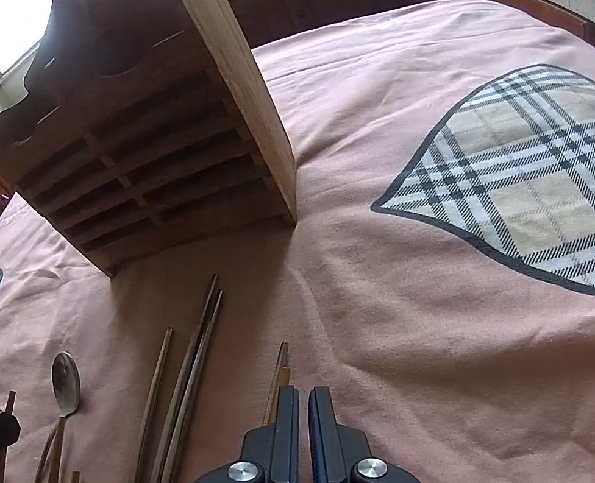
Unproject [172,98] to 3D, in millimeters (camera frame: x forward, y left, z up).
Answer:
(148, 53, 63)

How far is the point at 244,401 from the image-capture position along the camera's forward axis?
140mm

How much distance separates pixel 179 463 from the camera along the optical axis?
129 mm

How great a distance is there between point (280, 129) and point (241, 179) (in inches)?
2.09

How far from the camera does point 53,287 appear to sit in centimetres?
25.4

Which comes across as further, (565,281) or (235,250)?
(235,250)

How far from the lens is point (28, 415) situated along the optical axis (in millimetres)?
176

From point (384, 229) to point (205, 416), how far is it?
117 mm

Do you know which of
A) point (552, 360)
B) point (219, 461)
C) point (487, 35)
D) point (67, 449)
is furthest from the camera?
point (487, 35)

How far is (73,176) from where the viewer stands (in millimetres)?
174

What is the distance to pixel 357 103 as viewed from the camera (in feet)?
0.87

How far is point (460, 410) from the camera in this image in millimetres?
109

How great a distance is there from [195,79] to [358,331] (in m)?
0.12

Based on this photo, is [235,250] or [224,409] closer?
[224,409]

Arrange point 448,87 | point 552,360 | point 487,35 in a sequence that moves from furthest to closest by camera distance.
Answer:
point 487,35 > point 448,87 > point 552,360

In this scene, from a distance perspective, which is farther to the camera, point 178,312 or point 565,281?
point 178,312

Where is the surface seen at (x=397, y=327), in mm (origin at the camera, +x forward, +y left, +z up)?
(139, -39, -33)

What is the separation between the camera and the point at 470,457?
3.79 inches

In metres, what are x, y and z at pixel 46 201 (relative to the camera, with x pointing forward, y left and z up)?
(0.185, 0.146, 0.029)

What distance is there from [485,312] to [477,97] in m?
0.17

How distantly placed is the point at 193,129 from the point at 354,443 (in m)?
0.14

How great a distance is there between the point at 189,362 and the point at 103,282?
0.370ft

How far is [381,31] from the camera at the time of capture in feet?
1.22
